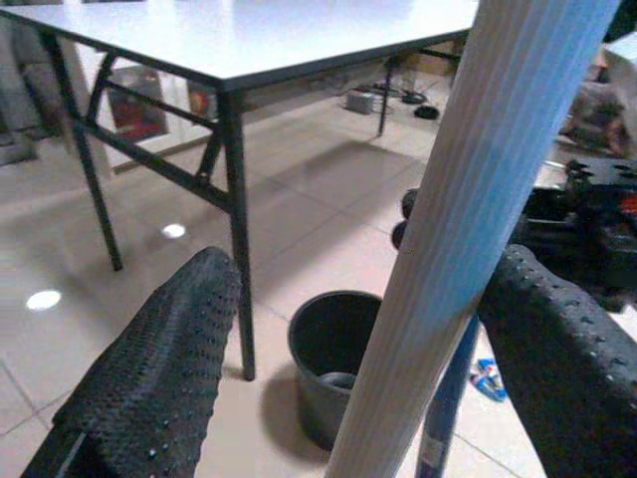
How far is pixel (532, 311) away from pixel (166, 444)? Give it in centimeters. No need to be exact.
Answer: 7 centimeters.
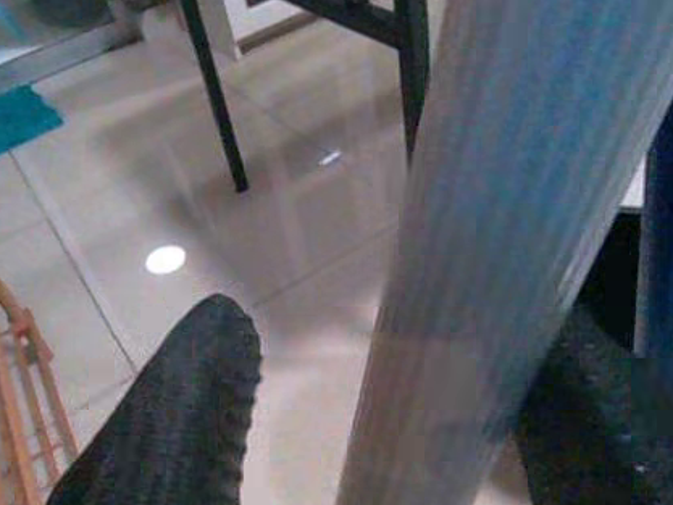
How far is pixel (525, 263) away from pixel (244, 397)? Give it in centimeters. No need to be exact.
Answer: 4 centimeters.
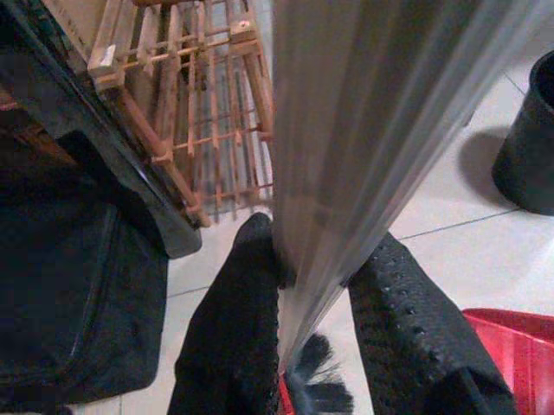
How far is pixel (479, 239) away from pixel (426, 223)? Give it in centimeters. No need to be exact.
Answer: 11 centimeters.
